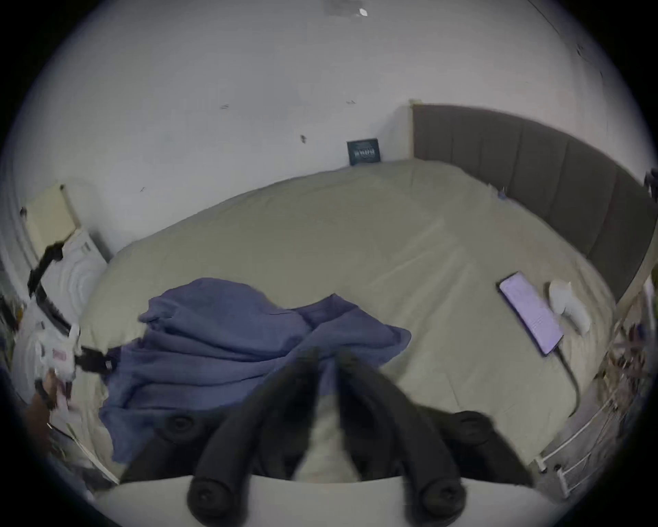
The distance from the camera to pixel x=397, y=204 is forty-nine centimetres.
The distance from the camera to pixel x=441, y=347 comes out to twenty-two centimetres.
From where the picture was taken, pixel x=366, y=110 is about eighty centimetres away.
Judging by eye, pixel x=216, y=185 is eighty-five centimetres from the camera.
Out of pixel x=429, y=108 and pixel x=329, y=107, closest to the camera is pixel x=429, y=108.
Relative to the camera, pixel x=455, y=164 sits at a depth of fifty-nine centimetres.
